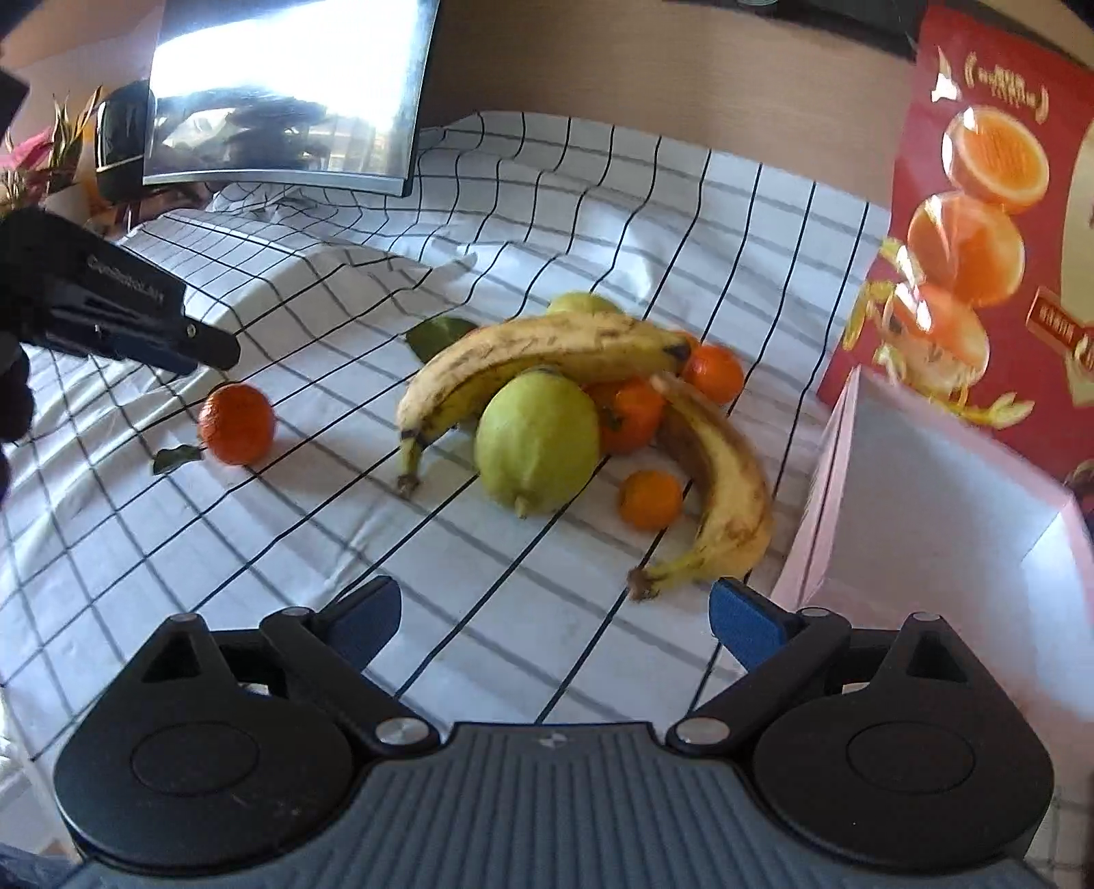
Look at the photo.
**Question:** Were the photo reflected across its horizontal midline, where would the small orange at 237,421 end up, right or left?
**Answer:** Left.

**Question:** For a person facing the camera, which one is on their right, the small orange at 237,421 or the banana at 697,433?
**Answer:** The small orange.

